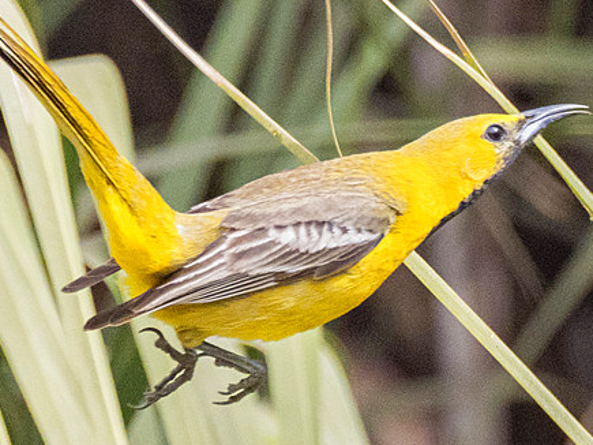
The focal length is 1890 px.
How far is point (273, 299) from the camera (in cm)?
46.5
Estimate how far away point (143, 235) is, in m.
0.460
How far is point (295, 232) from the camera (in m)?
0.470
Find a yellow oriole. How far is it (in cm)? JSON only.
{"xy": [261, 224], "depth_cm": 47.1}
